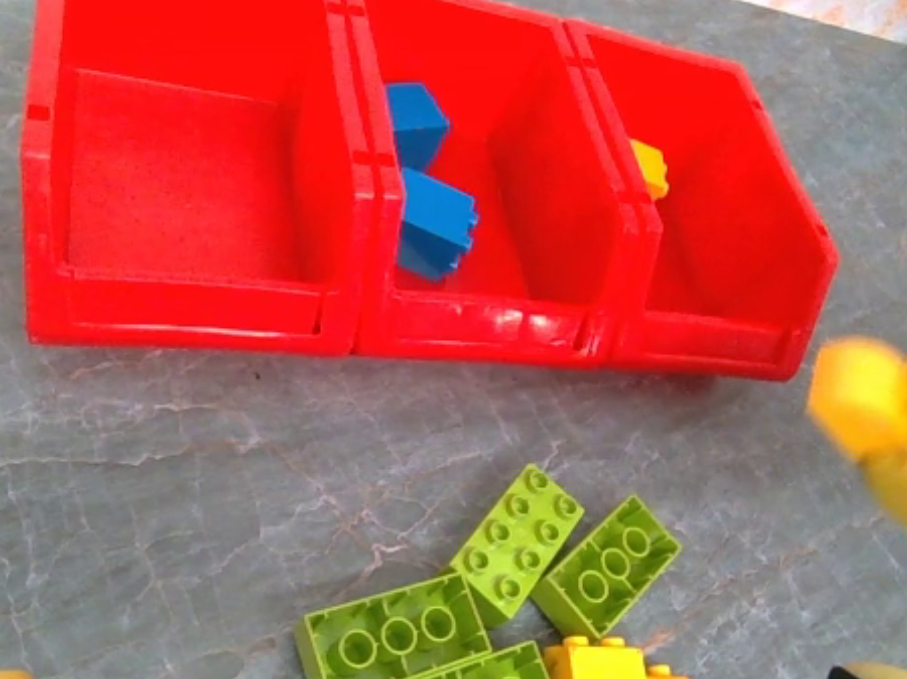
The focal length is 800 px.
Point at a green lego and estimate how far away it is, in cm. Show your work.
Pixel: (611, 569)
Edge pixels: (579, 544), (634, 601)
Size in the image = sqrt((634 - 579)**2 + (601 - 544)**2) = 79 px
Actual size ~ 3.1 cm
Depth = focal length * actual size / size in the image = 800 * 3.1 / 79 = 31.4 cm
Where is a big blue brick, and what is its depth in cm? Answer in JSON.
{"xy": [440, 216], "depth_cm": 36.6}
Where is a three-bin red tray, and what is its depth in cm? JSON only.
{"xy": [212, 182], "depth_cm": 37.1}
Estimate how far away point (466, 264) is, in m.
0.403
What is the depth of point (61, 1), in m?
0.286
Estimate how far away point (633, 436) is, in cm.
39.3
